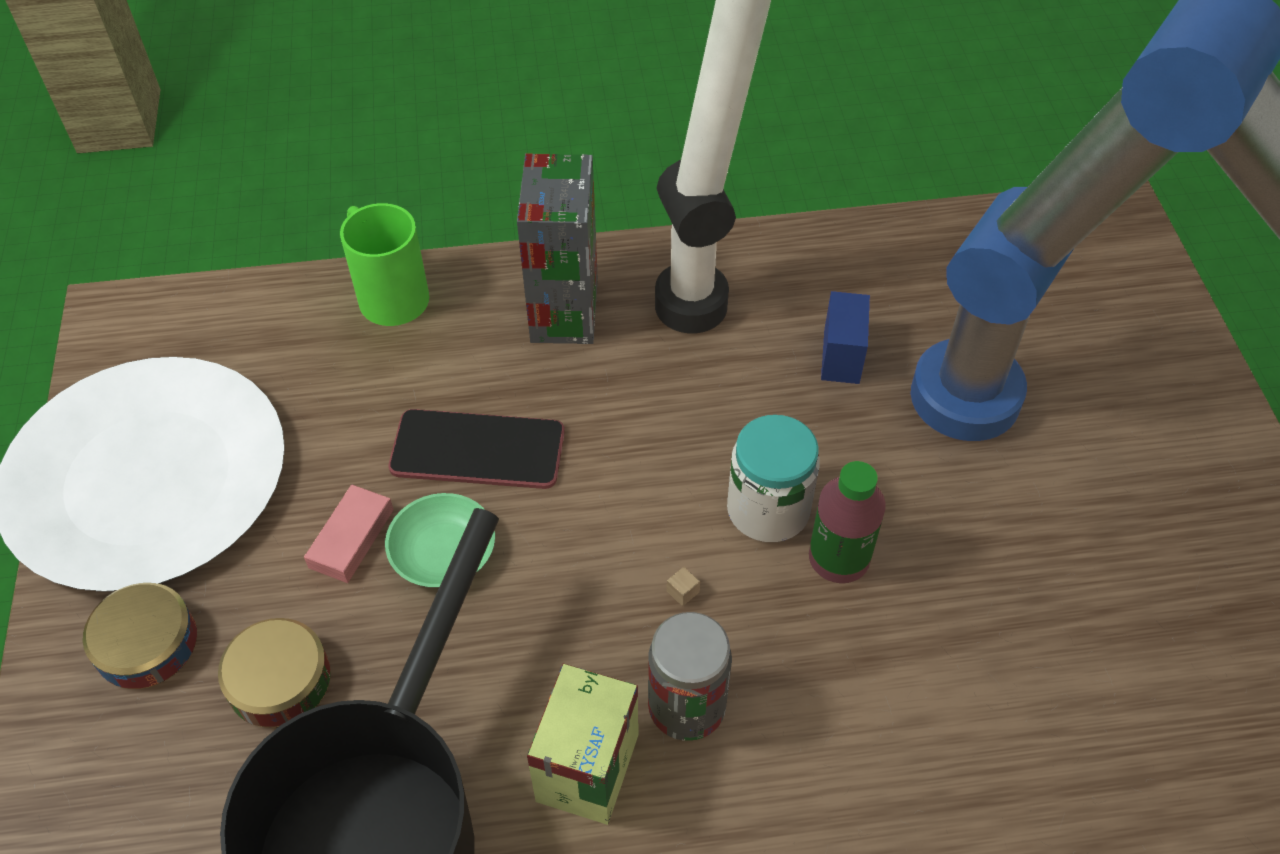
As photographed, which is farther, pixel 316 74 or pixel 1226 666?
pixel 316 74

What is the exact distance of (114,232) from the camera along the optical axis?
2.233 metres

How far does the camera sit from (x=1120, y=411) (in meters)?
1.222

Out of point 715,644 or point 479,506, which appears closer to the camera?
point 715,644

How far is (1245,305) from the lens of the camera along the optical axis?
2.125 meters

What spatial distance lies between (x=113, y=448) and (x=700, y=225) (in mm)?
586

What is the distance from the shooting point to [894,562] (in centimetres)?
112.4

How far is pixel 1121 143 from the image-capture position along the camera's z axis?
902 millimetres

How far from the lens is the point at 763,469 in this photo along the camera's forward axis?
3.484 ft

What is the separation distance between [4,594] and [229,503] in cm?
86.0

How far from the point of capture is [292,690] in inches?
39.98

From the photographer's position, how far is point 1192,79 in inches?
32.40

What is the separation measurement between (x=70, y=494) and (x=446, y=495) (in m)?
0.347

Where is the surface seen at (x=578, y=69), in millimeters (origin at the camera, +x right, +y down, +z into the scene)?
(-120, -700, 2494)

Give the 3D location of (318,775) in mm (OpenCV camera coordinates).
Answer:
(-254, 275, 1006)

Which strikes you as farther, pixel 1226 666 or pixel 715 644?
pixel 1226 666

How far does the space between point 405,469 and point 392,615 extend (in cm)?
14.7

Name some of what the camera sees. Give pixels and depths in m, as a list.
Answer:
- box (584, 743): 0.925 m
- jar (773, 478): 1.057 m
